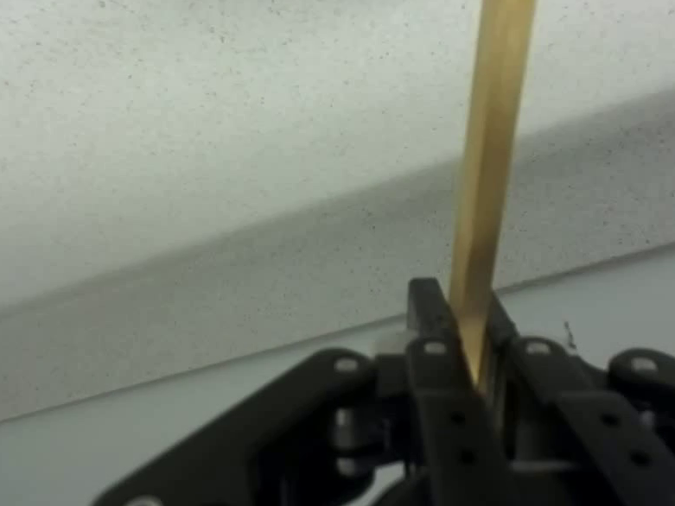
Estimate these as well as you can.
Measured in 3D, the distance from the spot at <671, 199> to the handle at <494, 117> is 387 millimeters.
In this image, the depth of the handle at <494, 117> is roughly 120 millimeters.
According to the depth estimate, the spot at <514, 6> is 109 millimeters from the camera.
